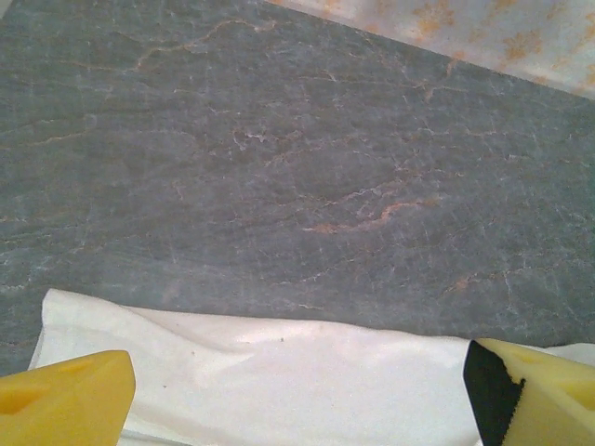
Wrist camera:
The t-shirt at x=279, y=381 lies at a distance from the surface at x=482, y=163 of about 369 mm.
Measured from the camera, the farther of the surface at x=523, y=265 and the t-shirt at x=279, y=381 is the surface at x=523, y=265.
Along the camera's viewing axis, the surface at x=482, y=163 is 471 mm out.
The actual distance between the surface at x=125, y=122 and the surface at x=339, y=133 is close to 238 mm.
